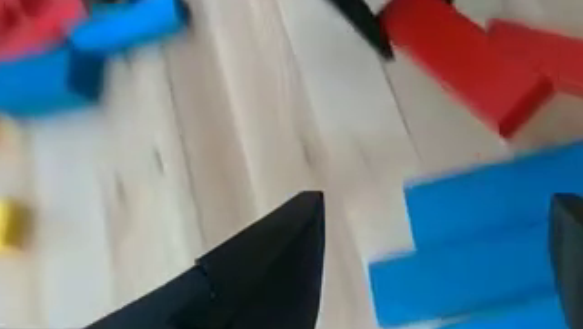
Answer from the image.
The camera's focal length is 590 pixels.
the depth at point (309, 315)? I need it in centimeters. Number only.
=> 9.3
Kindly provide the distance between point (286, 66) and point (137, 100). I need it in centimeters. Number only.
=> 9.7
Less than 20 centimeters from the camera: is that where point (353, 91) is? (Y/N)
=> N.
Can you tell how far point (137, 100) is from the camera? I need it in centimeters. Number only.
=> 37.4
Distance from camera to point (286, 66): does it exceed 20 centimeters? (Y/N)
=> Y.
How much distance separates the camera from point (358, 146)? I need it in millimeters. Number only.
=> 306
